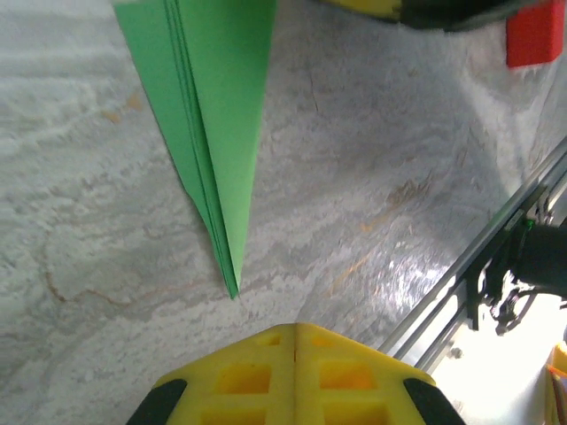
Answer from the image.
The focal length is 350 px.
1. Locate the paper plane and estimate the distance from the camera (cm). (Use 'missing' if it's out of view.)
column 221, row 133, 11.9 cm
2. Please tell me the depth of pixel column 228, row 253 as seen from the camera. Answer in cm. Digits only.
12.9
